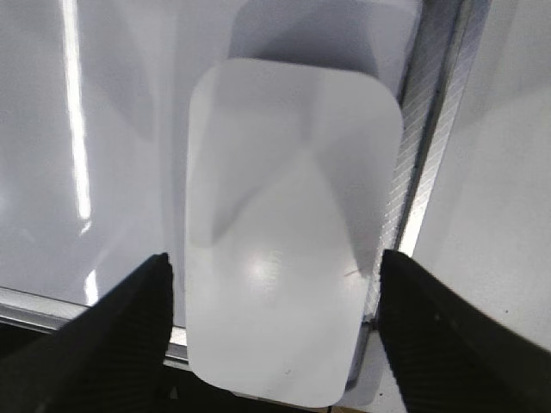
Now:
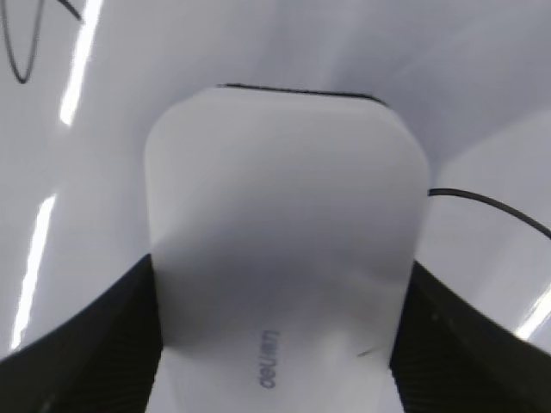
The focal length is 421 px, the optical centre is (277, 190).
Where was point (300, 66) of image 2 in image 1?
out of view
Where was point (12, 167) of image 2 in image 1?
out of view
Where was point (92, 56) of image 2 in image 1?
out of view
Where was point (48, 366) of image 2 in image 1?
on the gripper
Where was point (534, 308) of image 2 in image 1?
out of view
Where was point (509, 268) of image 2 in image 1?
out of view
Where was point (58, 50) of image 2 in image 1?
out of view
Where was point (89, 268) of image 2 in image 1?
out of view
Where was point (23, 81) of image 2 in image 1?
out of view
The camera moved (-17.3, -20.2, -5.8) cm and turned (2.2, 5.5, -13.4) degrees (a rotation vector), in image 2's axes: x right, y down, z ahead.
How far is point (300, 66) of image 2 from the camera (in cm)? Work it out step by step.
In image 1: out of view, so can't triangulate
Depth ≈ 15.9 cm
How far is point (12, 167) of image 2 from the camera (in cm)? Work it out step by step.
In image 1: out of view, so can't triangulate
Depth ≈ 19.6 cm
